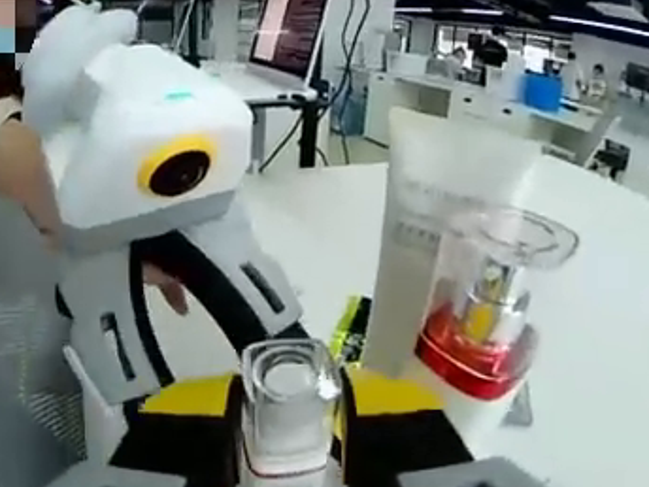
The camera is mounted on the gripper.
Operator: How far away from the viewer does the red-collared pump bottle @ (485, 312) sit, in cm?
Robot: Roughly 11.5 centimetres.
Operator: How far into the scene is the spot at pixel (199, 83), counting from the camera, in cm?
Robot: Roughly 11.8 centimetres.
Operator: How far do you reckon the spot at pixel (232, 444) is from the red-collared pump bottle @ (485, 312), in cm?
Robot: Roughly 8.1 centimetres.
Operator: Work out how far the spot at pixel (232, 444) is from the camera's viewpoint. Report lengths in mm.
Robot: Roughly 77 millimetres.
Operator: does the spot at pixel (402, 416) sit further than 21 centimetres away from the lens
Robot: No.
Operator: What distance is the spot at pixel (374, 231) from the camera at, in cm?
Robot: Roughly 49.0 centimetres.
